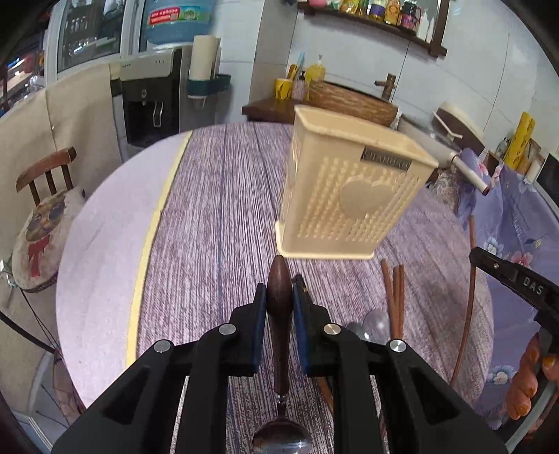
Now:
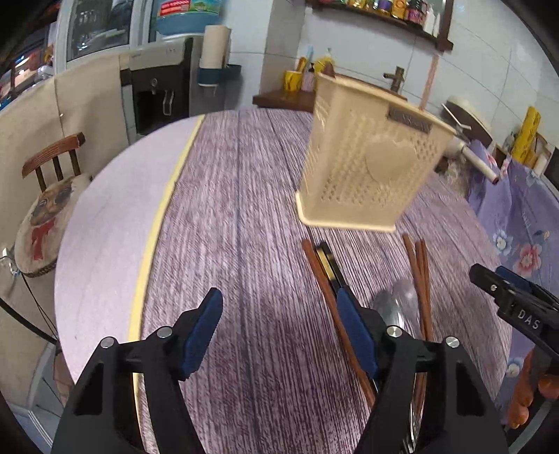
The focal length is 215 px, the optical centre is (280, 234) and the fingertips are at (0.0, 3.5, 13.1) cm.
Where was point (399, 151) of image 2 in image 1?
[375, 190]
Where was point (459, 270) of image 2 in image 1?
[438, 293]
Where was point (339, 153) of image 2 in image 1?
[313, 194]
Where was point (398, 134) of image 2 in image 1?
[374, 174]
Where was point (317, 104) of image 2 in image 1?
[293, 140]
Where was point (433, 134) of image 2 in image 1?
[412, 170]
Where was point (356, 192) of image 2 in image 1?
[332, 227]
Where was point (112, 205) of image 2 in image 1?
[103, 232]
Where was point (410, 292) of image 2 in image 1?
[382, 321]
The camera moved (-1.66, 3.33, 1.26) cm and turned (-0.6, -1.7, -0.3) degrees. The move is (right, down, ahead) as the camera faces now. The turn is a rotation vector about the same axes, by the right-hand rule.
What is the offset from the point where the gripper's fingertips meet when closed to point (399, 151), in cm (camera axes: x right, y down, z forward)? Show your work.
Same point in image 1: (375, 190)
Lens distortion: too large to triangulate
Depth by eye ≈ 16.2 cm
Right of the camera ≈ 10.8 cm
Down from the camera ≈ -7.5 cm
From the fingertips = (right, down, depth) - fingertips = (10.8, -7.5, 16.2) - (0.0, 3.5, 13.1) = (10.8, -11.0, 3.1) cm
Between the fingers? no
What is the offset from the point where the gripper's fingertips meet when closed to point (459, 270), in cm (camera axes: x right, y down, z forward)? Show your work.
Same point in image 1: (438, 293)
Lens distortion: too large to triangulate
Depth by eye ≈ 22.0 cm
Right of the camera ≈ 25.2 cm
Down from the camera ≈ 5.1 cm
From the fingertips = (right, down, depth) - fingertips = (25.2, 5.1, 22.0) - (0.0, 3.5, 13.1) = (25.2, 1.6, 8.9) cm
Between the fingers? no
